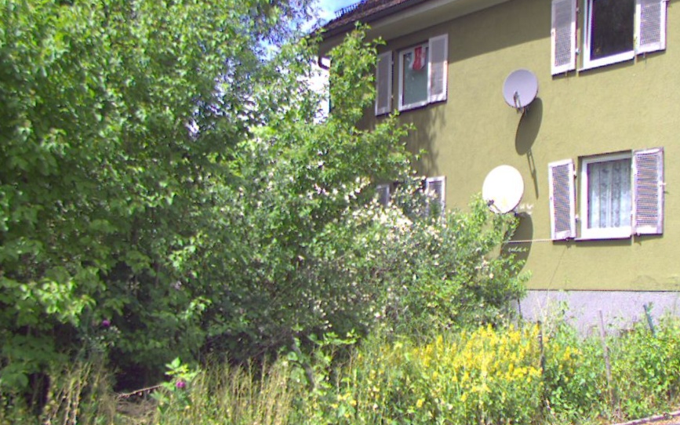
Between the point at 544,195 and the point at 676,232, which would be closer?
the point at 676,232

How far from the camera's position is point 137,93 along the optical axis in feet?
19.1

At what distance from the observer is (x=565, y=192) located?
43.8 feet

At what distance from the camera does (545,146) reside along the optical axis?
45.3 ft

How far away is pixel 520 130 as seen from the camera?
46.6 ft

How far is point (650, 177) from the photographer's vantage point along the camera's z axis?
12233 mm

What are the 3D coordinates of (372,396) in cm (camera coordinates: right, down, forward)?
(27, 148, 638)

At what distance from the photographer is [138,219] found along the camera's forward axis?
20.1 feet

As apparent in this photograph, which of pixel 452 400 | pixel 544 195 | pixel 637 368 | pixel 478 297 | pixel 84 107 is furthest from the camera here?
pixel 544 195

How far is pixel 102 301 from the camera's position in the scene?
18.9 ft

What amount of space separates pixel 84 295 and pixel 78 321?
559 mm

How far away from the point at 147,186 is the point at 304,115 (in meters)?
2.66

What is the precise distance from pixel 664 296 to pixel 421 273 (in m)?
4.37

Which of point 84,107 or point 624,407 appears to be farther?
point 624,407

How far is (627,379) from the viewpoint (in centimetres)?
881

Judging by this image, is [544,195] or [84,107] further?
[544,195]

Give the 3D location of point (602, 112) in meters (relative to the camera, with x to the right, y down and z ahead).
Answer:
(4.30, -1.56, 13.02)

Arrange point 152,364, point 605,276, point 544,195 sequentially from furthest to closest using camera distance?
point 544,195, point 605,276, point 152,364

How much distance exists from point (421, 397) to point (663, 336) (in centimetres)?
455

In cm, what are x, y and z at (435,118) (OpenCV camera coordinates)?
(190, -179, 1578)

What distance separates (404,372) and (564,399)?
2240mm

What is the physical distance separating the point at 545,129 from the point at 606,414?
6727 millimetres

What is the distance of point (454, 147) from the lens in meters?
15.3
